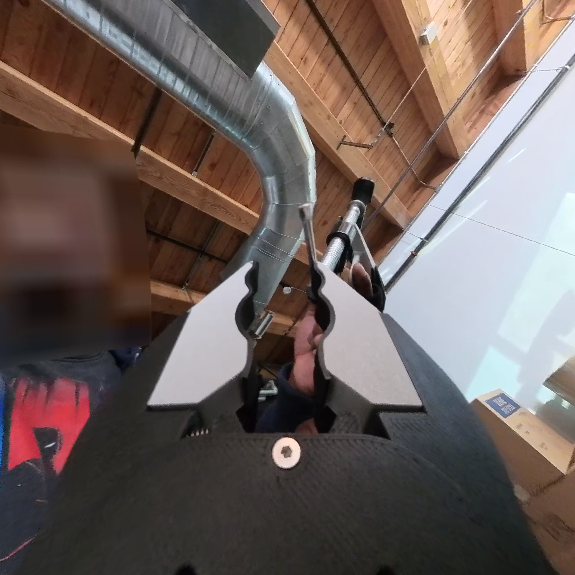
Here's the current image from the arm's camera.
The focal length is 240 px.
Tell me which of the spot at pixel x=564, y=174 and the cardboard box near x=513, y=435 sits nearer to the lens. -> the cardboard box near x=513, y=435
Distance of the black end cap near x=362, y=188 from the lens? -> 0.27 metres
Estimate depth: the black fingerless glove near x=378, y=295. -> 0.28 metres
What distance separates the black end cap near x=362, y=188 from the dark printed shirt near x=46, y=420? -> 0.41 metres
